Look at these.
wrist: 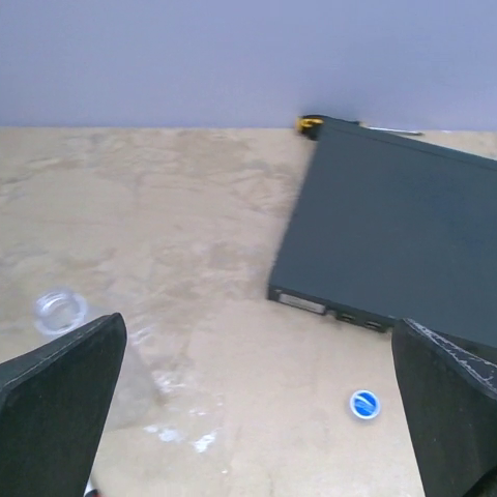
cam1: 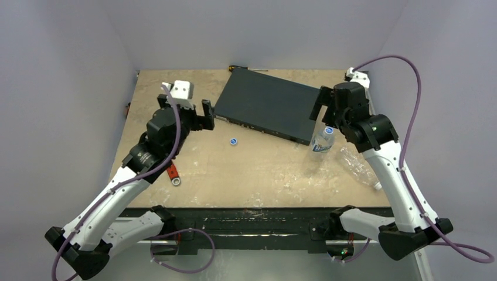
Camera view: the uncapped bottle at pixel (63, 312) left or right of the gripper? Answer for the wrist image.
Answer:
left
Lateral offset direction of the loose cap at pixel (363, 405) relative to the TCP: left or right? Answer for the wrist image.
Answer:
right
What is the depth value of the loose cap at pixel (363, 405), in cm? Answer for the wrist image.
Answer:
about 45.8 cm
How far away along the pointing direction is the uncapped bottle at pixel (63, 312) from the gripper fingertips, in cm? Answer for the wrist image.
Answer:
about 8.6 cm
